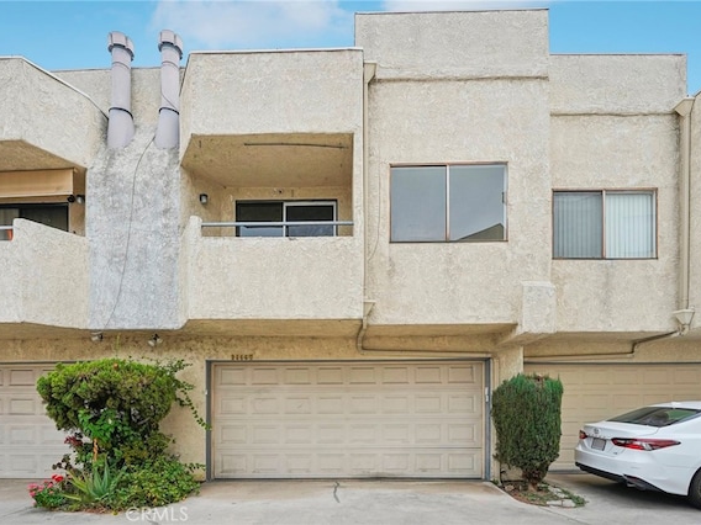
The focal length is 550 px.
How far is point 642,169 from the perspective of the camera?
8.70 meters

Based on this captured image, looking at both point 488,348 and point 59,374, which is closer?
point 59,374

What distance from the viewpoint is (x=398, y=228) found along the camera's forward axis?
8.19m

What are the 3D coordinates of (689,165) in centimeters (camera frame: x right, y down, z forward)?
(522, -149, 852)

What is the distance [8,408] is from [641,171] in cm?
1133

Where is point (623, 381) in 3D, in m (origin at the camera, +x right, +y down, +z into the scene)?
(4.87, 2.12, 9.82)

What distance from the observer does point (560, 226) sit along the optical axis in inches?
343

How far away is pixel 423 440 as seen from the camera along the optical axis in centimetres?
934

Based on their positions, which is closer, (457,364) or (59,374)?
(59,374)

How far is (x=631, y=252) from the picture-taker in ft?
28.5

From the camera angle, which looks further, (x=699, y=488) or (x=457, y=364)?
(x=457, y=364)

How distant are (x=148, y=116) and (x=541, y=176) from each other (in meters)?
6.73

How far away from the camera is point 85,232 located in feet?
29.2

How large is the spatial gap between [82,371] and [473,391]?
6181 millimetres

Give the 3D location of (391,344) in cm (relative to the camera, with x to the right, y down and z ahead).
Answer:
(70, 139, 925)

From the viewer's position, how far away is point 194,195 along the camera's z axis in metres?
9.13

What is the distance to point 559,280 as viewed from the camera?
854 centimetres

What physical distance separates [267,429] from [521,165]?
19.6 ft

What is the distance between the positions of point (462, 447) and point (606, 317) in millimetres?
3195

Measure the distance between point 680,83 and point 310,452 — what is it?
8.67 meters

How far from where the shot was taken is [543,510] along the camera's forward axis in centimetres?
740
